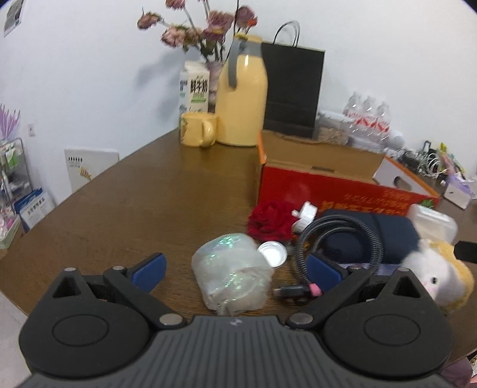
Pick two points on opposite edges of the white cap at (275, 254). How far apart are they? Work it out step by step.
Physical size ≈ 2.9 cm
Edges: (265, 242), (283, 263)
Size in the image = √((283 − 265)² + (263 − 242)²) = 28 px
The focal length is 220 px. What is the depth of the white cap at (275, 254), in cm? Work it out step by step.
Depth = focal length × physical size ÷ size in the image = 220 × 2.9 ÷ 28 = 22.8 cm
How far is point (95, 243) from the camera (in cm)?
22.2
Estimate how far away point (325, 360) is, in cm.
4.1
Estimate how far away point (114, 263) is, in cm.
20.3
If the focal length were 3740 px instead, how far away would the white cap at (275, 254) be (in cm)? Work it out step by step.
Depth = focal length × physical size ÷ size in the image = 3740 × 2.9 ÷ 28 = 387.4 cm
